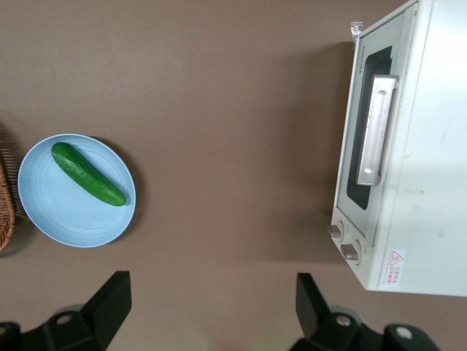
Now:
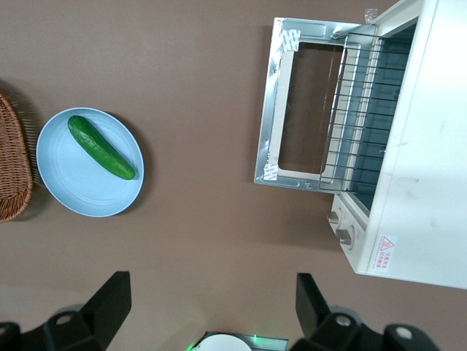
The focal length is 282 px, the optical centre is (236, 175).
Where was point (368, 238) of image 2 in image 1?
[376, 253]
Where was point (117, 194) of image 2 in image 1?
[107, 221]
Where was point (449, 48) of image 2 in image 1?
[445, 60]
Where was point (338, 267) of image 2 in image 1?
[341, 279]
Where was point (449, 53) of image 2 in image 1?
[445, 64]
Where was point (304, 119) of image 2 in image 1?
[298, 133]
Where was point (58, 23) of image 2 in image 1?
[36, 47]
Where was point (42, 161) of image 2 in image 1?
[25, 193]
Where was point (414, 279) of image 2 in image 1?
[425, 292]
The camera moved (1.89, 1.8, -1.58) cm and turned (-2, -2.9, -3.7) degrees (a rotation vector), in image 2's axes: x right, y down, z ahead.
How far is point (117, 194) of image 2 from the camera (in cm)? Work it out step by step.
Match in image 1: (107, 221)
Lens distortion: small
Without the rotation = (107, 221) rotated by (2, 2.9, 3.7) degrees = (122, 202)
Disparity in y = 202 - 194 = 8 px, too small to triangulate
Depth ~ 59.8 cm
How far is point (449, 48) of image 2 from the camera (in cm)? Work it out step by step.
Match in image 1: (445, 60)
Lens distortion: small
Without the rotation = (445, 60) rotated by (2, 2.9, 3.7) degrees = (479, 58)
Disparity in x = 479 - 449 = 30 px
Pixels from centre = 479 - 236 = 243 px
Depth = (focal length * move right - pixels from centre * move ahead) / disparity = (282 * 1.89 - 243 * (-1.58)) / 30 = (532.98 - (-383.94)) / 30 = 916.92 / 30 = 30.6 cm
